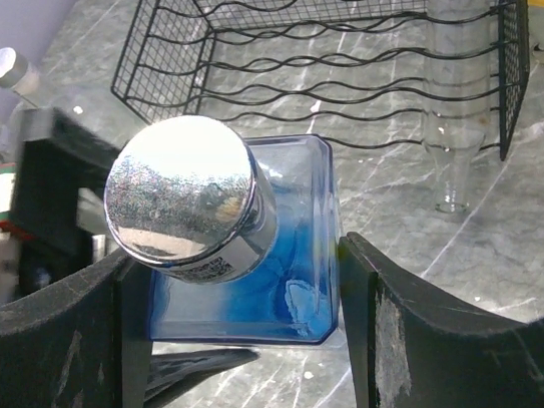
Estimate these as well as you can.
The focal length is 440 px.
[INFO] dist the point at x=532, y=210 to the point at x=89, y=259 (m): 0.386
[INFO] true distance the point at x=509, y=278 to the point at x=214, y=162 (m): 0.386
[INFO] more distant: the point at x=136, y=263 or the point at x=89, y=259: point at x=89, y=259
[INFO] the point at x=532, y=210 depth (m): 0.408
[INFO] the point at x=374, y=25 to the point at x=136, y=263 dist (m): 0.505
